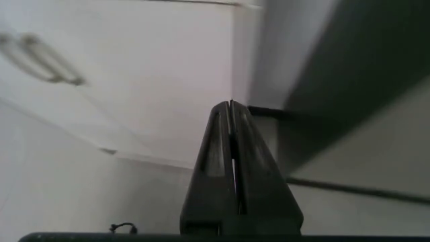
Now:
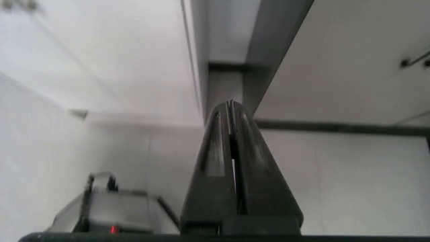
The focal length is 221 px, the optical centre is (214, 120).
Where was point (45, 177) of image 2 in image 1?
[69, 212]
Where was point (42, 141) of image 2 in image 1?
[71, 175]
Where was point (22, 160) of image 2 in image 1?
[50, 192]
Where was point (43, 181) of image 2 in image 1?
[66, 217]
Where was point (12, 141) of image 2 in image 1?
[44, 172]
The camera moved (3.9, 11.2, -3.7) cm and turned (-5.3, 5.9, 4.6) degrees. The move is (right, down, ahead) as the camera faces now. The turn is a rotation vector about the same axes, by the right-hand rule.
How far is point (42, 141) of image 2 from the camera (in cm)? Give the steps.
Same point in image 1: (71, 175)
Lens distortion: small
Corrected for the turn = (71, 175) rotated by (5.3, -5.9, -4.6) degrees = (44, 170)
Parallax in y = 170 - 141 = 29 px
Pixels from centre = 170 - 120 = 50 px
Depth = (focal length * move down - pixels from centre * move ahead) / parallax = (221 * 11.2 - 50 * (-3.7)) / 29 = (2475.2 - (-185)) / 29 = 2660.2 / 29 = 91.7 cm
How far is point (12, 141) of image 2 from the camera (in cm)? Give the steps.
Same point in image 1: (44, 172)
Lens distortion: small
Corrected for the turn = (44, 172) rotated by (5.3, -5.9, -4.6) degrees = (13, 170)
Parallax in y = 170 - 141 = 29 px
Pixels from centre = 170 - 120 = 50 px
Depth = (focal length * move down - pixels from centre * move ahead) / parallax = (221 * 11.2 - 50 * (-3.7)) / 29 = (2475.2 - (-185)) / 29 = 2660.2 / 29 = 91.7 cm
